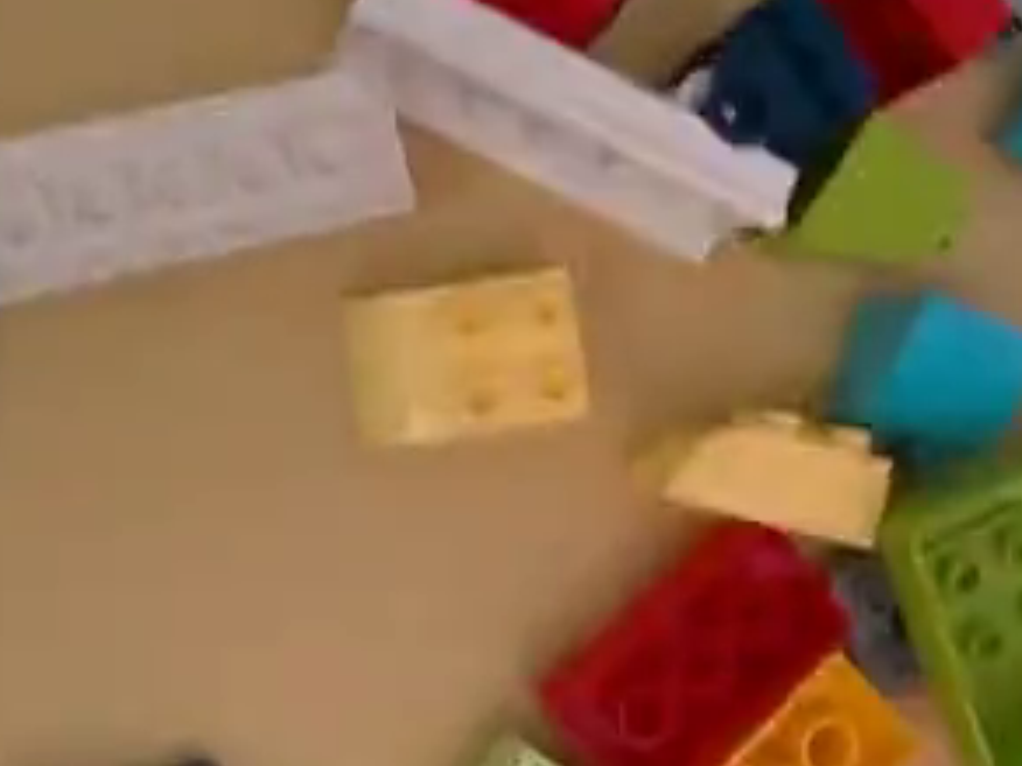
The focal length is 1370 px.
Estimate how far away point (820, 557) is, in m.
0.309
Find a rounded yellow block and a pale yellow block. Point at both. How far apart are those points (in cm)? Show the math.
Rounded yellow block: pixel (771, 477), depth ≈ 28.7 cm
Pale yellow block: pixel (474, 358), depth ≈ 28.7 cm
Offset across the image ≈ 6.7 cm
Depth offset = 28.7 - 28.7 = 0.0 cm
Total distance = √(offset across the image² + depth offset²) = √(6.7² + 0.0²) = 6.7 cm
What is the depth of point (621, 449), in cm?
31.3
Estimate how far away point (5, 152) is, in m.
0.278
